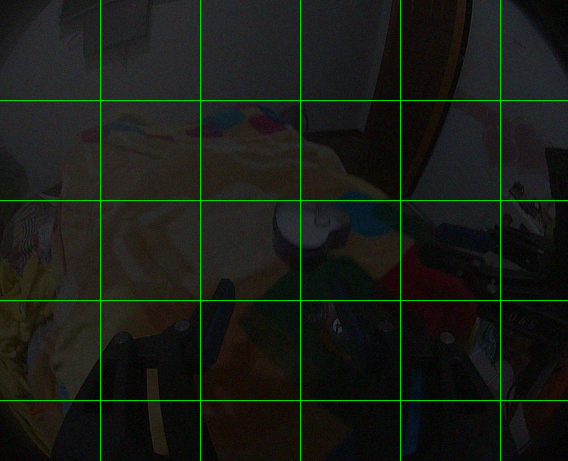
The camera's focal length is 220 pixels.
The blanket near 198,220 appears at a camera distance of 28.5 centimetres.
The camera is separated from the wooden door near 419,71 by 117.6 centimetres.
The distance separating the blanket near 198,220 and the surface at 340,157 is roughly 162.6 centimetres.
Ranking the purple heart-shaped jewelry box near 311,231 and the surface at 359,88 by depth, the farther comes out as the surface at 359,88.
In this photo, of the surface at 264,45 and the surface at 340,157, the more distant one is the surface at 340,157.
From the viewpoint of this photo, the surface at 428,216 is 111.9 centimetres away.
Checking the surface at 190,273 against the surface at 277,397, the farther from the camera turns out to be the surface at 190,273.
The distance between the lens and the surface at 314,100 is 156.9 centimetres.
